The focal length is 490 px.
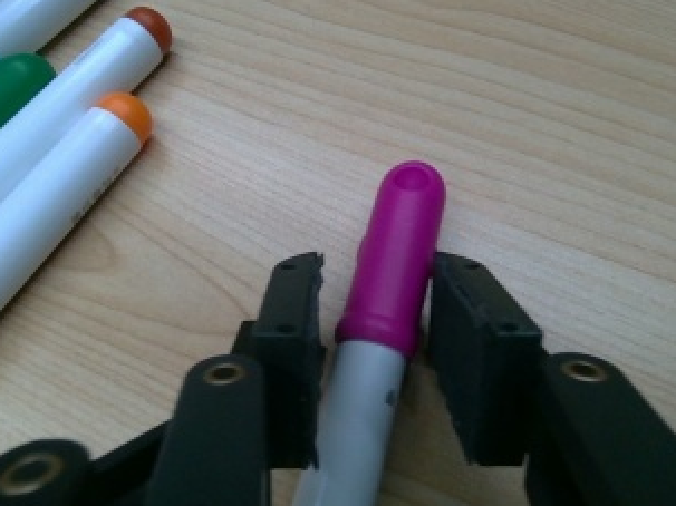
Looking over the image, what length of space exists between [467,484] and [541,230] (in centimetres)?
6.5

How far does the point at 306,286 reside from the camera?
0.083 metres

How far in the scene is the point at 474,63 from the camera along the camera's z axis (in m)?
0.150

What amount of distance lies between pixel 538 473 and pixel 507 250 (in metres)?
0.065

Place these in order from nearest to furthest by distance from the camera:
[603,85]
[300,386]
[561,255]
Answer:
[300,386], [561,255], [603,85]

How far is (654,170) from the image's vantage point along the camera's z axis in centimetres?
13.4

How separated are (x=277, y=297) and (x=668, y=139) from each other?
12.7 centimetres

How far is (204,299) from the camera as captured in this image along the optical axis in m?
0.116

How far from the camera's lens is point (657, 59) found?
6.00 inches

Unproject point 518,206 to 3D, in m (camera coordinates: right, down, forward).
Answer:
(0.048, -0.012, 0.128)

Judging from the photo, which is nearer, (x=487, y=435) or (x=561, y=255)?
(x=487, y=435)

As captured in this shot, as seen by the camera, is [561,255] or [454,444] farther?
[561,255]

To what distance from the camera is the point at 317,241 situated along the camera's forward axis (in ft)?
0.405

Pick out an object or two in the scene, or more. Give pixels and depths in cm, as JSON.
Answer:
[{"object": "magenta-capped marker", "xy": [389, 268], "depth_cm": 9.2}]

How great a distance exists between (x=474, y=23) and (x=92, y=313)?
0.143 meters

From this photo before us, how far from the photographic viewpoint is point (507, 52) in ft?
0.501

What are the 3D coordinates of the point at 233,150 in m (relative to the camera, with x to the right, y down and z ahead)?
(-0.029, -0.029, 0.135)

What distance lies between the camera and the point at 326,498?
0.246ft
